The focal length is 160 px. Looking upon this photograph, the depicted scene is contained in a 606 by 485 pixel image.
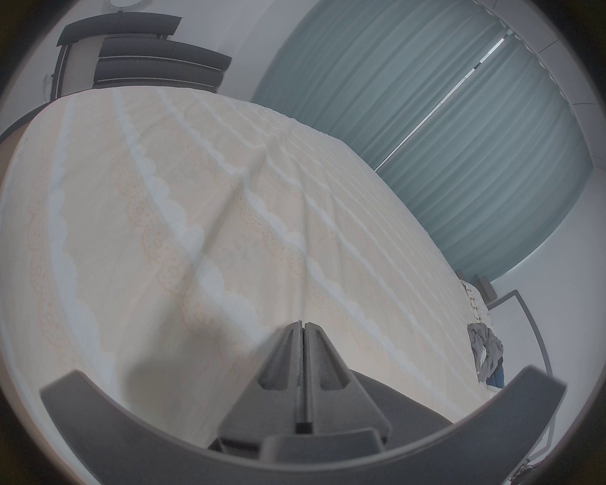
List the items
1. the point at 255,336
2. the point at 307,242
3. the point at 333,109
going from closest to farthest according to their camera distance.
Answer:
the point at 255,336 < the point at 307,242 < the point at 333,109

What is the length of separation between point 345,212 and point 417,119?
1.469 meters

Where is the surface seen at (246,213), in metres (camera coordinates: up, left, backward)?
(0.024, 0.046, -0.130)

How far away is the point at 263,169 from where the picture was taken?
0.184m

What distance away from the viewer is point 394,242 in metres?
0.323

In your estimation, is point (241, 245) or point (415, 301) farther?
point (415, 301)

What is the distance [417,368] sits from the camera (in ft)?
0.466

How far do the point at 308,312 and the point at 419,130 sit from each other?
63.56 inches

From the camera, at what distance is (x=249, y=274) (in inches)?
4.08

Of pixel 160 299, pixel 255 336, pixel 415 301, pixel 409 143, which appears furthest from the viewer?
pixel 409 143

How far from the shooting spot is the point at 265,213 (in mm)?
144

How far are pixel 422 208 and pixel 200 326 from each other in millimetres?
1667

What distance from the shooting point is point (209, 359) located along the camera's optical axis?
0.063 m

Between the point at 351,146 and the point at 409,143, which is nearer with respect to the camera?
the point at 409,143

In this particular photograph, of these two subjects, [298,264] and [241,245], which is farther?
[298,264]

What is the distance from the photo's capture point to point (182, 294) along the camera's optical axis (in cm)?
7.1

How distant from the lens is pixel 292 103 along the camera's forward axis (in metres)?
1.375

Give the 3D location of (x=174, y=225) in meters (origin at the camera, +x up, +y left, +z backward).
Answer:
(0.011, 0.081, -0.088)

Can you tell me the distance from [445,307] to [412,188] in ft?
4.073

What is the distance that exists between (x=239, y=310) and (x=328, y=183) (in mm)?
257

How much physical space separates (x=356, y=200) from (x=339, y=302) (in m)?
0.251

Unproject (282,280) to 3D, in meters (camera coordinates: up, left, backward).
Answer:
(-0.027, 0.014, -0.115)

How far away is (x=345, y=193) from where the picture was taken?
1.009ft
